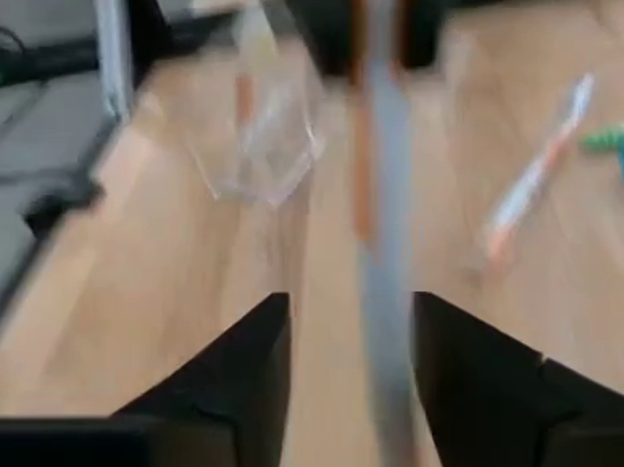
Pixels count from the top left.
Operator: how far away is the point at (163, 361) from the camera in this shot
Report lengths in cm.
Robot: The distance between the lens and the point at (163, 361) is 26.8 cm.
Operator: Need depth of the point at (281, 330) from the camera. Report lengths in cm.
Robot: The camera is separated from the point at (281, 330) by 8.5 cm.
Operator: Give me the range from the camera to the point at (2, 276). Report lengths in cm.
Robot: The depth of the point at (2, 276) is 34.4 cm.
Operator: Under 90 cm from the camera, the point at (137, 176)?
Robot: Yes.
Operator: Estimate the camera's range to the point at (520, 36). Report lengths in cm.
Robot: From the viewpoint of this photo, the point at (520, 36) is 44.7 cm away.
